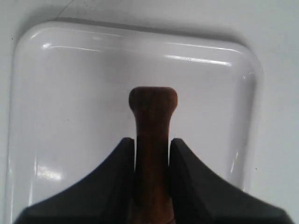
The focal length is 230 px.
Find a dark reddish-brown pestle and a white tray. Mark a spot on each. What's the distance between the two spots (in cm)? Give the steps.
Dark reddish-brown pestle: at (151, 135), depth ~ 10.4 cm
White tray: at (38, 52), depth ~ 18.9 cm
Gap across the image ~ 10.7 cm
Depth gap = 18.9 - 10.4 = 8.5 cm
Total distance = sqrt(gap across the image**2 + depth gap**2) = sqrt(10.7**2 + 8.5**2) = 13.7 cm
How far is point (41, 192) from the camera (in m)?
0.204
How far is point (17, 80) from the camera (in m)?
0.192
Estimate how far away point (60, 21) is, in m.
0.188
